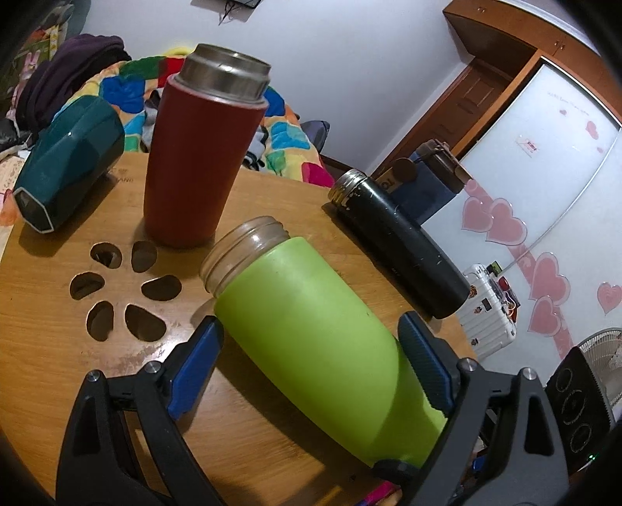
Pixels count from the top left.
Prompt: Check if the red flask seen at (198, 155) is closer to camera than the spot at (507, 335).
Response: yes

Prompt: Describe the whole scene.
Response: Several bottles in different colours are on a wooden surface with a cluster of holes cut in it, and a gripper with blue pads reaches in from the bottom. Behind them are a colourful patchwork cover, a pale wall and white doors decorated with pink hearts.

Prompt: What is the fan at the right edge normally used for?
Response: It is used to move air around and keep people cool.

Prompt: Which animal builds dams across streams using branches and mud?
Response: The beaver builds dams from branches and mud.

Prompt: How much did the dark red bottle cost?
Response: Can't tell from the photo.

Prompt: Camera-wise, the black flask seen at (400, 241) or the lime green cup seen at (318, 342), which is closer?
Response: the lime green cup

